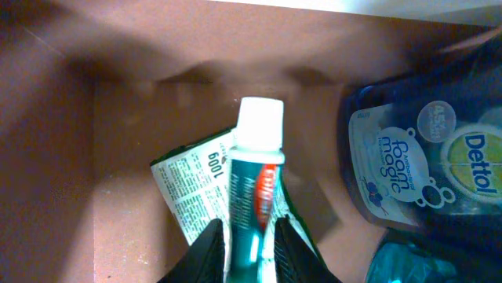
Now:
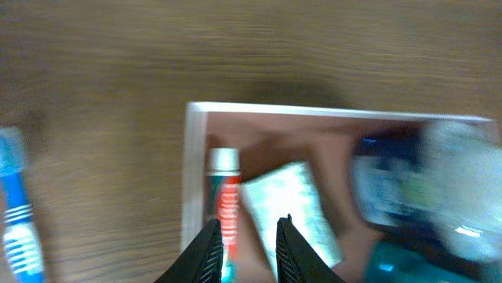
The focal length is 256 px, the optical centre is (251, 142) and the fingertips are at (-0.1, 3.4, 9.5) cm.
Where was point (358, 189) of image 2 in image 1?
[353, 163]
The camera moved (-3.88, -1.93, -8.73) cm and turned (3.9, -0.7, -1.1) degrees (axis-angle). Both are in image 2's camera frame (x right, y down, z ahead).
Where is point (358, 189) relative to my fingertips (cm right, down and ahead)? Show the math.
Match in image 1: (353, 163)
Lens distortion: small
With the camera's turn undone = (353, 163) rotated by (-3.9, 0.7, 1.1) degrees = (357, 183)
Parallax in y = 183 - 189 = -6 px, too small to triangulate
Depth by eye: about 23.1 cm
Right of the camera = (x - centre x) * depth / focal length = (358 - 251) * 23.1 / 256 = 9.7 cm
Down from the camera = (y - centre y) * depth / focal length = (189 - 142) * 23.1 / 256 = 4.2 cm
Offset = (right, down, depth) - fingertips = (9.7, 4.2, 23.1) - (-0.1, 3.4, 9.5) = (9.8, 0.8, 13.6) cm
Would the fingertips close on that exact spot? no
